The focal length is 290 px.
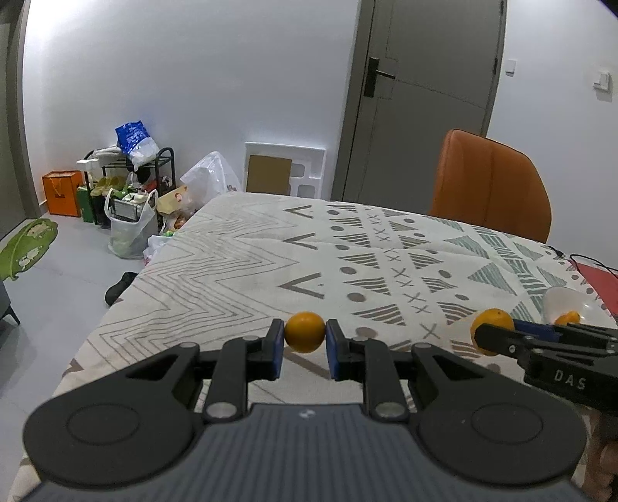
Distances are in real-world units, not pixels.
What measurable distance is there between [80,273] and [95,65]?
4.548 ft

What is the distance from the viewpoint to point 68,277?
1.20 metres

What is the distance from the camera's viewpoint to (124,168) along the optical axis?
1.52 meters

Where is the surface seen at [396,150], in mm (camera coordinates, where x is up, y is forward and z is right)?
(622, 1530, 521)

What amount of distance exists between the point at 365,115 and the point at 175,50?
118.2 cm

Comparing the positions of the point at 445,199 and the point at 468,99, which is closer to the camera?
the point at 445,199

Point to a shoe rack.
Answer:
(127,186)

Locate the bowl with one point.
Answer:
(559, 301)

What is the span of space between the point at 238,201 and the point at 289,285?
0.681ft

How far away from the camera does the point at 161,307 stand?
0.23 metres

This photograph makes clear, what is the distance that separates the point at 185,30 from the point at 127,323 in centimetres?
173.9

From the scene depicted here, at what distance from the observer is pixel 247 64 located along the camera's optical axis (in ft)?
4.24

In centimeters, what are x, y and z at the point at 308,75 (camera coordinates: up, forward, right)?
(98.4, 132.5, 0.7)

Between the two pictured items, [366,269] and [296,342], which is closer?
[296,342]

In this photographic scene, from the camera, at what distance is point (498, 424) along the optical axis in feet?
0.15

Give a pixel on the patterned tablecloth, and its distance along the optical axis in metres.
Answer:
(240, 270), 0.292 metres

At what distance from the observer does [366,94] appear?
136.6 centimetres

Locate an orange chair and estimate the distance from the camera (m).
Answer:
(490, 186), 0.688 m

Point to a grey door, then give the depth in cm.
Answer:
(425,97), 134.0 cm

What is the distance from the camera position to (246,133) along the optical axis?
4.971 ft

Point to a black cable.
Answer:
(593, 260)

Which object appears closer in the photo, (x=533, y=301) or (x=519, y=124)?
(x=533, y=301)

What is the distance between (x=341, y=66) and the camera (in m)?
1.29
